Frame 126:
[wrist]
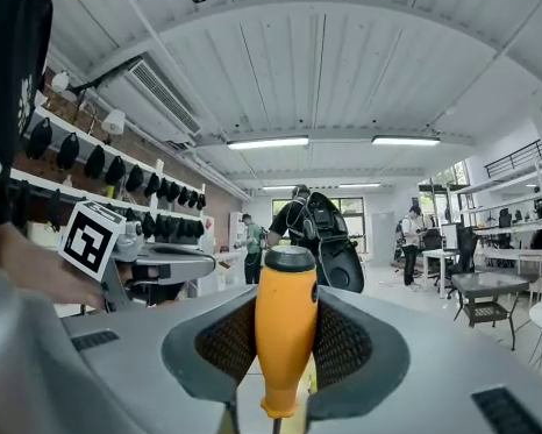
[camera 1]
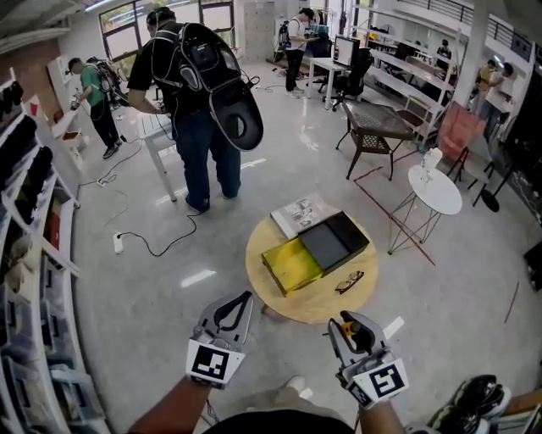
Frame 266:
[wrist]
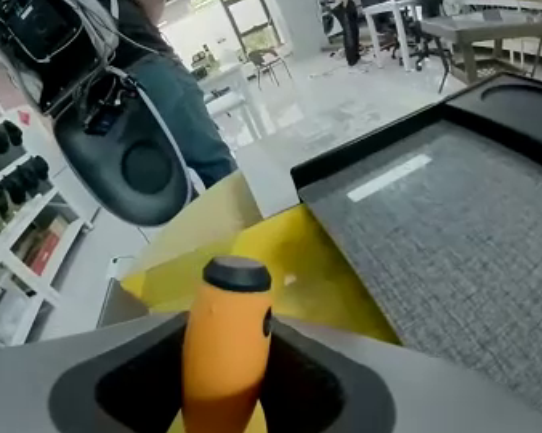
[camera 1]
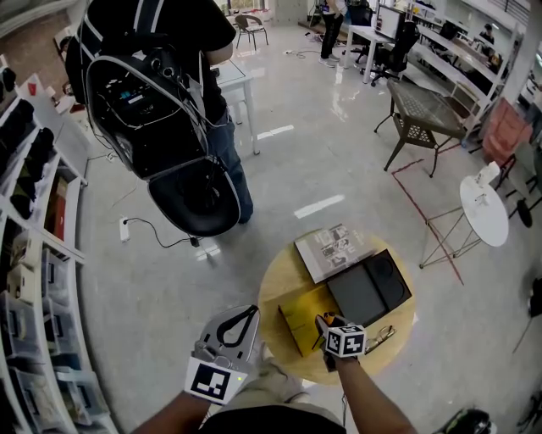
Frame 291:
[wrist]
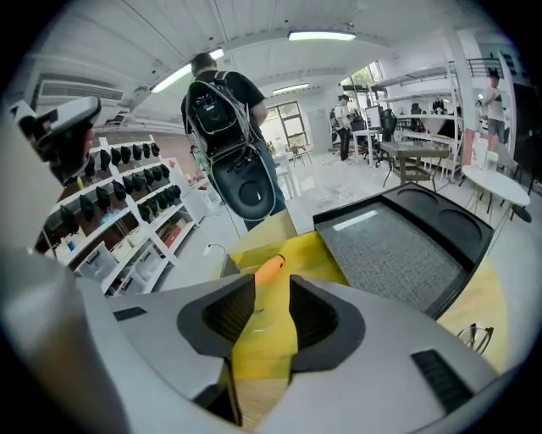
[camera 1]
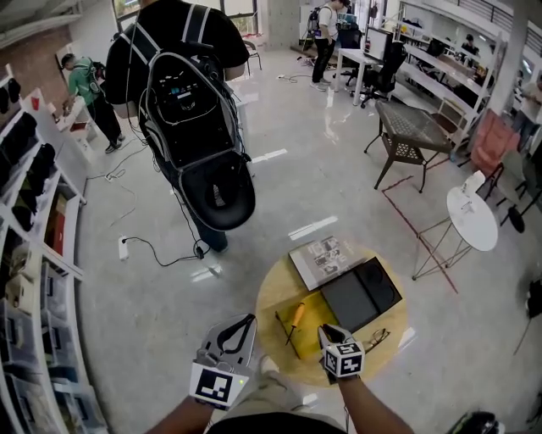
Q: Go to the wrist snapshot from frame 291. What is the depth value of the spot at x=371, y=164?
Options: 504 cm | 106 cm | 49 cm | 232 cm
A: 232 cm
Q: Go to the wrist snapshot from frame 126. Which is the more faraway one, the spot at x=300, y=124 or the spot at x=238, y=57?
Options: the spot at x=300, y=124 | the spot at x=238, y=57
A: the spot at x=300, y=124
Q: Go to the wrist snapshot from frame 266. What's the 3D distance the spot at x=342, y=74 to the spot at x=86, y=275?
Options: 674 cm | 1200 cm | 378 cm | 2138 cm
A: 378 cm
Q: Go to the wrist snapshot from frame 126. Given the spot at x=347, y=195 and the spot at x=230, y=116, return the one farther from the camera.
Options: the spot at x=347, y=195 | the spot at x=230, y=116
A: the spot at x=347, y=195
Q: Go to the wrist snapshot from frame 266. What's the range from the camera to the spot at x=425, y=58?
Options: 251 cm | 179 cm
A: 251 cm
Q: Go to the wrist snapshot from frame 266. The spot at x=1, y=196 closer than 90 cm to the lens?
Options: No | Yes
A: No
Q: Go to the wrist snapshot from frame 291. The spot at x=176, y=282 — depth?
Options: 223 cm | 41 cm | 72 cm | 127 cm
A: 127 cm
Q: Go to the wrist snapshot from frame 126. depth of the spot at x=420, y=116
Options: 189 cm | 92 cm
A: 189 cm
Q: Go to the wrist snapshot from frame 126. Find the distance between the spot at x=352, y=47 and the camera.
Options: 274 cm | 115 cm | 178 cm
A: 115 cm
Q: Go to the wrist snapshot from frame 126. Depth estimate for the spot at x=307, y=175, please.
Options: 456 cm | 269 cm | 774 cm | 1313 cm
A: 456 cm
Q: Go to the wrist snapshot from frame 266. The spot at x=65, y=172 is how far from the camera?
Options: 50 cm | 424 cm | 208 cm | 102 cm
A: 208 cm
